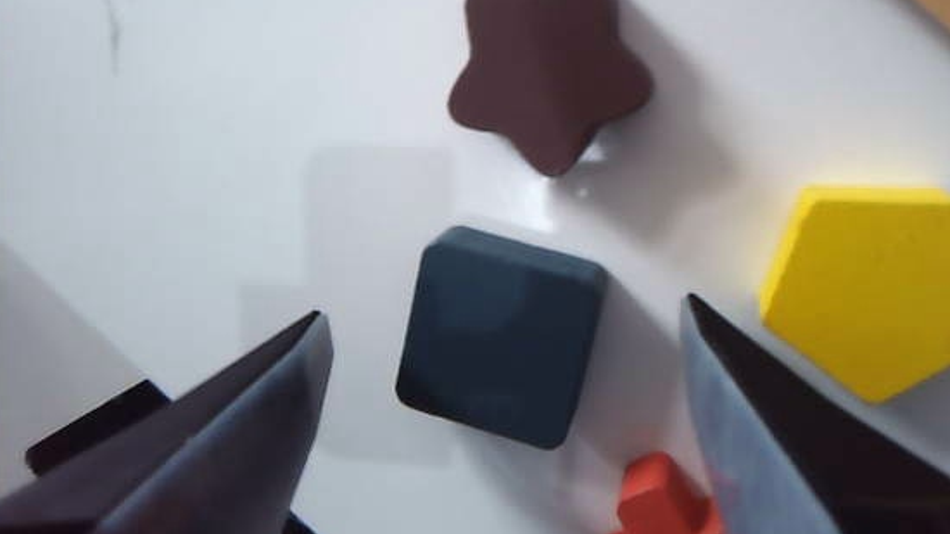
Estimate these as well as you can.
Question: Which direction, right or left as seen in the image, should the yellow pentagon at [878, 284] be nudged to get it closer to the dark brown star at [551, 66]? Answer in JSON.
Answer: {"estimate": "left"}

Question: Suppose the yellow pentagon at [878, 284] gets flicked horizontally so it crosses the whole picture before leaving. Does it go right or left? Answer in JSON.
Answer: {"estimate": "left"}

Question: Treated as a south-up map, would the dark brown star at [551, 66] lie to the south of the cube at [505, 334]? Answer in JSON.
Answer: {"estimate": "yes"}

